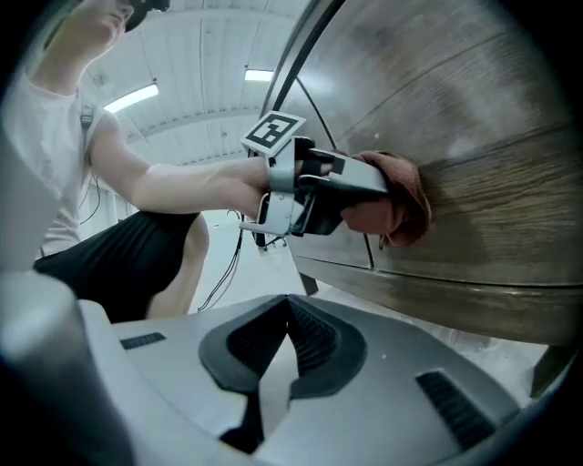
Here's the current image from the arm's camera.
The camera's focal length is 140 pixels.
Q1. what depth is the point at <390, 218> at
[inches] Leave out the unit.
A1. 4.9

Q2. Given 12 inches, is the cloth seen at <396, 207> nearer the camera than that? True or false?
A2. true

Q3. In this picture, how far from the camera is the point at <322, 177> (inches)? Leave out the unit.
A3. 5.3

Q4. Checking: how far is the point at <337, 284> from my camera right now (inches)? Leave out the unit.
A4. 14.0

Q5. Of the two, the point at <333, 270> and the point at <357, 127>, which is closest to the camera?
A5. point at <357, 127>

